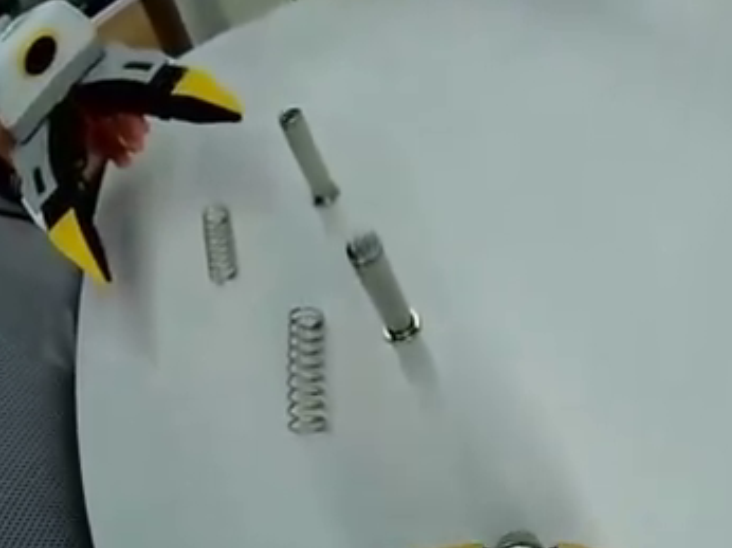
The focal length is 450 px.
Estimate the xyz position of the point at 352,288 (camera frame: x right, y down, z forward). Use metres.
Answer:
(-0.006, 0.007, 0.209)

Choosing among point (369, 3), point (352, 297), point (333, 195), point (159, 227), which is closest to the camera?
point (352, 297)

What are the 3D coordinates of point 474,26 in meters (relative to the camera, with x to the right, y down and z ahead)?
(0.075, -0.216, 0.338)

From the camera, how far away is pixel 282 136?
30.2 cm

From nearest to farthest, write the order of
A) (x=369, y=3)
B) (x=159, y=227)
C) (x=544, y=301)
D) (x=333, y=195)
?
(x=544, y=301), (x=333, y=195), (x=159, y=227), (x=369, y=3)

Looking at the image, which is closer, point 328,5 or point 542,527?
point 542,527

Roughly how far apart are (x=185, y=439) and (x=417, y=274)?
13.6cm

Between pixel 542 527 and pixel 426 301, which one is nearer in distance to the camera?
pixel 542 527

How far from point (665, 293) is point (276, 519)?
7.55 inches

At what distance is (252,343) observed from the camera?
0.209m

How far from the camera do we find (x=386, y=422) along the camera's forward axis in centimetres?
16.9

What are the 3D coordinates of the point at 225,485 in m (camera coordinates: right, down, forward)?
(-0.067, 0.086, 0.174)

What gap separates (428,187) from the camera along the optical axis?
233 millimetres

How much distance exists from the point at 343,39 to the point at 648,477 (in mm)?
406

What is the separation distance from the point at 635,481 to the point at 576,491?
2.3cm

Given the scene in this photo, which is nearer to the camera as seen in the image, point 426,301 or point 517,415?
point 517,415

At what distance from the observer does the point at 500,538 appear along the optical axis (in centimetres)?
13.1

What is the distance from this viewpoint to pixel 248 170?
0.291m

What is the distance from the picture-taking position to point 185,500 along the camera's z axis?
0.176 meters

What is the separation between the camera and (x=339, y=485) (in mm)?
160

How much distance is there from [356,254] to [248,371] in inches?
3.62

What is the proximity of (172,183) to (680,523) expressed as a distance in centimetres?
36.8

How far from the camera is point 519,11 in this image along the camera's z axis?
1.127 ft
